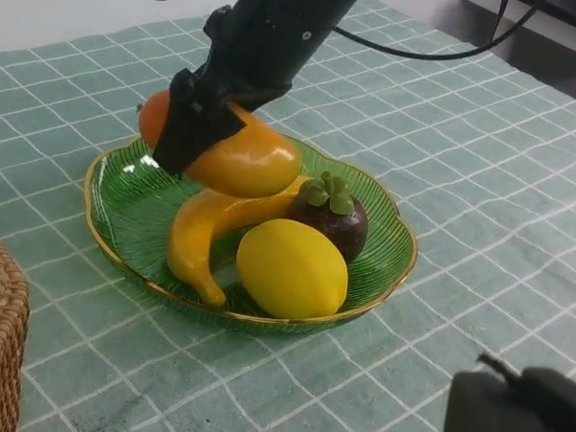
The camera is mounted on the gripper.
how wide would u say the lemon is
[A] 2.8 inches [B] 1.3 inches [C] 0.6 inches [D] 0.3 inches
A
